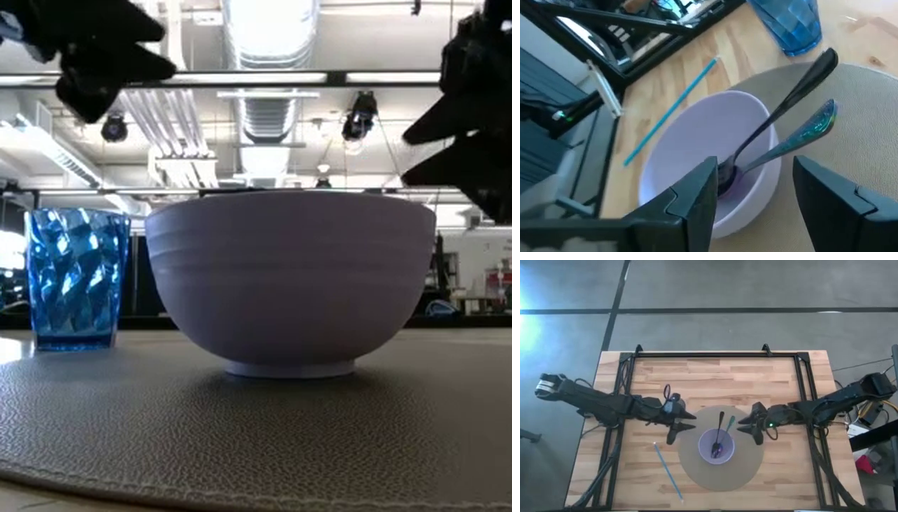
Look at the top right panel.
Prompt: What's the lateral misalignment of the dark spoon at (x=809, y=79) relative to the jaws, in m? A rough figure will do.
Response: 0.04 m to the right

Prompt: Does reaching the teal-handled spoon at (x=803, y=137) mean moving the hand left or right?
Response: Right

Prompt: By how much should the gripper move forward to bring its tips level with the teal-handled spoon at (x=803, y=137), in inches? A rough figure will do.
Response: About 1 in

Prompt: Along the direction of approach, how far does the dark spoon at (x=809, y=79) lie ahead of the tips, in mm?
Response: About 72 mm

